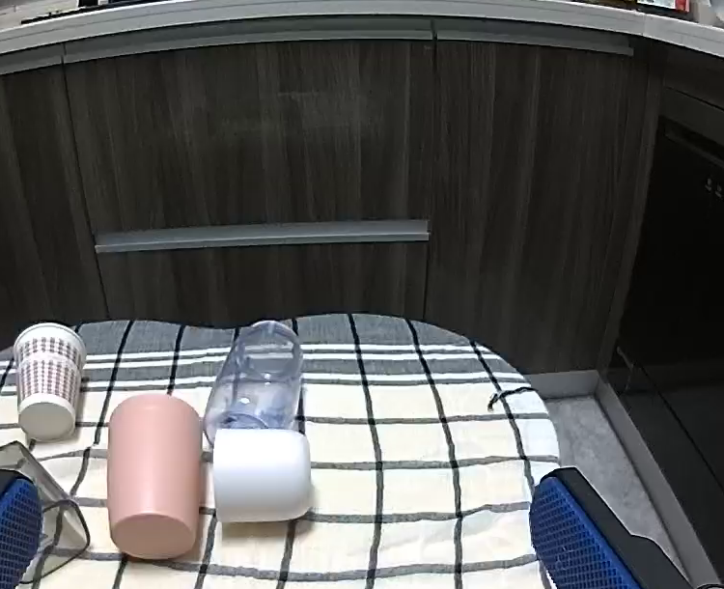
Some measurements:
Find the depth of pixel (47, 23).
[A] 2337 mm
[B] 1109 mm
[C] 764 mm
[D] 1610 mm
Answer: C
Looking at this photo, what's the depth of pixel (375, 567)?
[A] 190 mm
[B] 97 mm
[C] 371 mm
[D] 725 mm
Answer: C
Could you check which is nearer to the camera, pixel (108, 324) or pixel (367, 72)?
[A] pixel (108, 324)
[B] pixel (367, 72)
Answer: A
